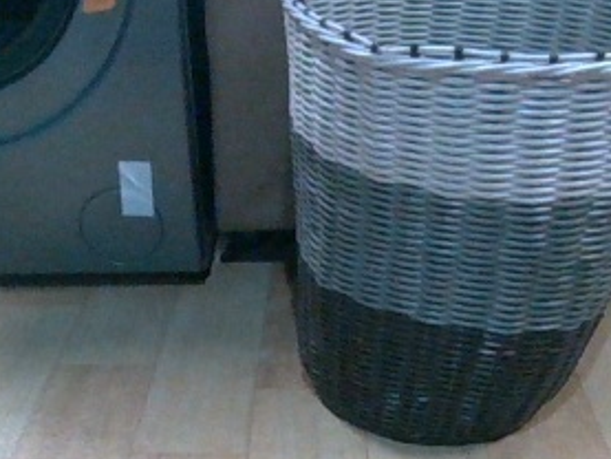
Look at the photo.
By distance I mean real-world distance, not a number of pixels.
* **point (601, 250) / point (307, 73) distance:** 0.309 metres
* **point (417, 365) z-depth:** 0.871 metres
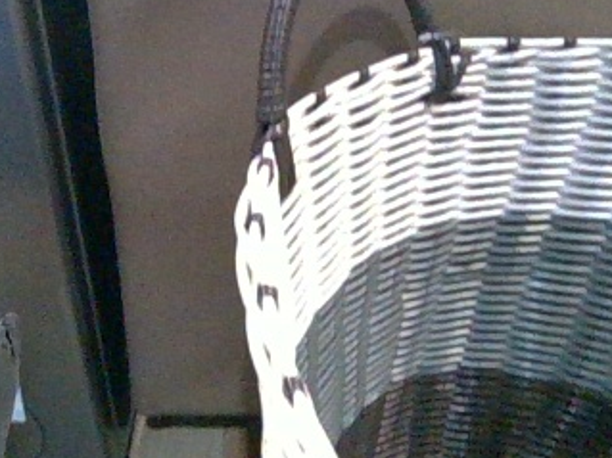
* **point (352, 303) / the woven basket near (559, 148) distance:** 0.124 metres
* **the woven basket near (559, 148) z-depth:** 0.373 metres
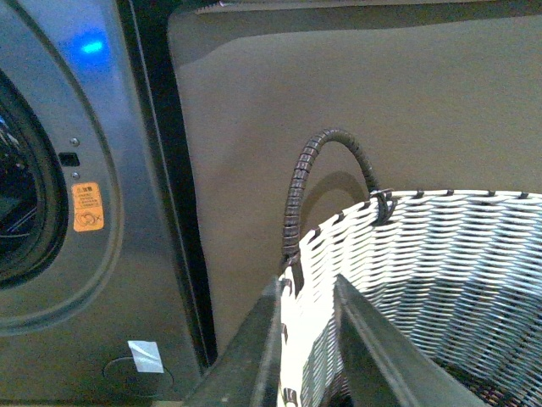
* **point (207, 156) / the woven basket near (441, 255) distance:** 0.286 metres
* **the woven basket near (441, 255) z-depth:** 0.385 metres
